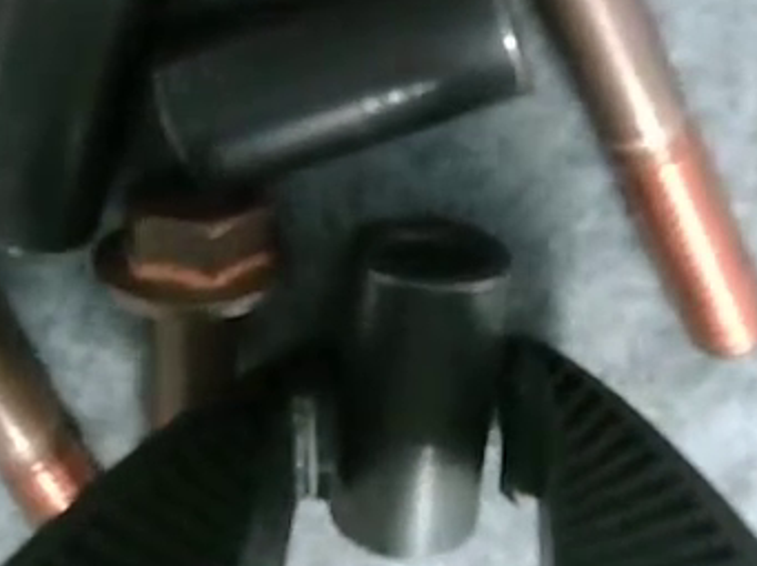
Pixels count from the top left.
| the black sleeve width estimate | 0.021 meters |
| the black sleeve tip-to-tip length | 0.042 meters |
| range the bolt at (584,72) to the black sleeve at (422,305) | 0.033 meters |
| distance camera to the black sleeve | 0.113 meters |
